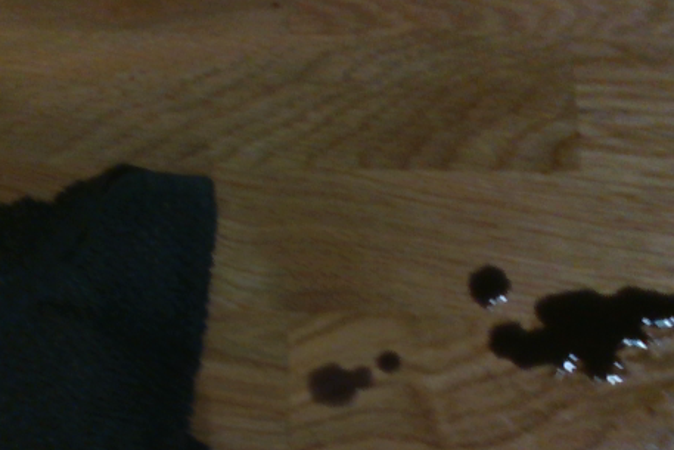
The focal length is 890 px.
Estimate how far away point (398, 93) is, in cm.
31.3
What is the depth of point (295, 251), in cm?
30.2
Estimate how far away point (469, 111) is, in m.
0.310
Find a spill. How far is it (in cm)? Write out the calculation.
Position in the image: (589, 323)
Endpoints: (599, 294), (599, 378)
Apparent size = 378 − 294 = 84 px
Real size ≈ 2.7 cm
Depth = focal length × real size ÷ apparent size = 890 × 2.7 ÷ 84 = 28.6 cm
